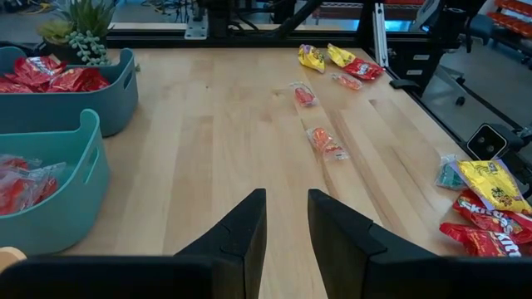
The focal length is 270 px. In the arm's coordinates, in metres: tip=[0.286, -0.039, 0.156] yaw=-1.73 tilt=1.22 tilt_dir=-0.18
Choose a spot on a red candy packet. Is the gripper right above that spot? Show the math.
Red candy packet: pixel (485, 243)
Where the gripper would land: below the image
Error right in the image ~ 0.197 m
Error up in the image ~ 0.064 m
Image right, in the arm's axes = (cos(yaw), sin(yaw)) = (cos(-1.73), sin(-1.73)) = (-0.159, -0.987)
Image up, in the arm's axes = (-sin(yaw), cos(yaw)) = (0.987, -0.159)
Move = error right * image right + error up * image up = 0.197 * (-0.159, -0.987) + 0.064 * (0.987, -0.159) = (0.032, -0.205) m
Target = tip + move = (0.286, -0.039) + (0.032, -0.205) = (0.318, -0.244) m
Length of the move = sqrt(0.032**2 + (-0.205)**2) = 0.207 m
Lined up (within 0.02 m)? 0.207 >= 0.02, so no
